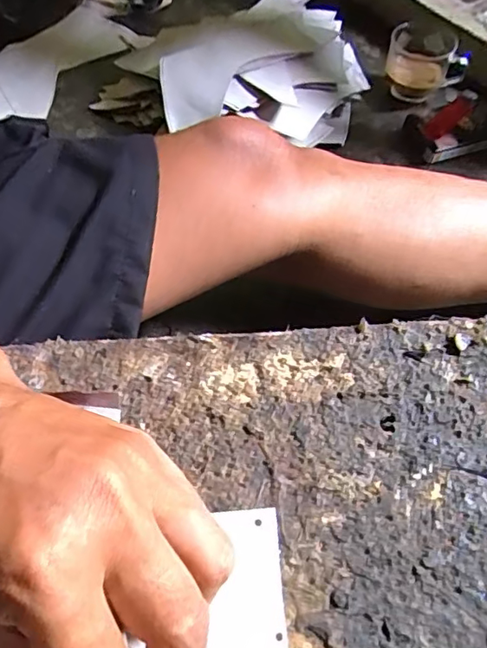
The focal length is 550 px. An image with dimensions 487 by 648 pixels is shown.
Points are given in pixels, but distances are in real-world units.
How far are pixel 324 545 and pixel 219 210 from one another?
0.230 m

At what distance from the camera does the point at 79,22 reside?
2.409 ft

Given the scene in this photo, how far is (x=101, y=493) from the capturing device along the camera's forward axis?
16.4cm

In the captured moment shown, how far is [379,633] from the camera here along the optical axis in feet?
0.705

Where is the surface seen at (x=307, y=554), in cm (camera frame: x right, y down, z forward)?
(2.7, 9.8, 23.1)

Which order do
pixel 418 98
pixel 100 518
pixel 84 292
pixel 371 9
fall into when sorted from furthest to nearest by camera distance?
pixel 371 9 > pixel 418 98 > pixel 84 292 > pixel 100 518

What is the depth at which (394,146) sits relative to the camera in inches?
23.92

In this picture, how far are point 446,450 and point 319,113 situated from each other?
0.449 meters

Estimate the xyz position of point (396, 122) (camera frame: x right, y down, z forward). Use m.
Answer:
(0.177, -0.233, 0.647)

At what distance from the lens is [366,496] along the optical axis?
246mm

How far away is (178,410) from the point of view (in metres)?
0.269

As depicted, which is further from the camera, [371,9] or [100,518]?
[371,9]

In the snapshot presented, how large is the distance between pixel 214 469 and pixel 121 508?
90mm

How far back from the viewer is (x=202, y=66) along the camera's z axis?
0.567 meters

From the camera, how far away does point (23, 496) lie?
159 mm

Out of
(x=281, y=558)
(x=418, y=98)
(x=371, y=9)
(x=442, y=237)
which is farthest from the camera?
(x=371, y=9)

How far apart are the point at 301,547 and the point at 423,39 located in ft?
2.089

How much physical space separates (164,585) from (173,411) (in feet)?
0.358

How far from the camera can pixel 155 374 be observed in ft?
0.916

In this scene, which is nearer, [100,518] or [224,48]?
[100,518]

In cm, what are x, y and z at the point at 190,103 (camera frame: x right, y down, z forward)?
(-5.4, -22.2, 56.5)

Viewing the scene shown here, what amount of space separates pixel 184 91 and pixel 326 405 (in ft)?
1.357

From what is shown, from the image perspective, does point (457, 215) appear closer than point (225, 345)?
No
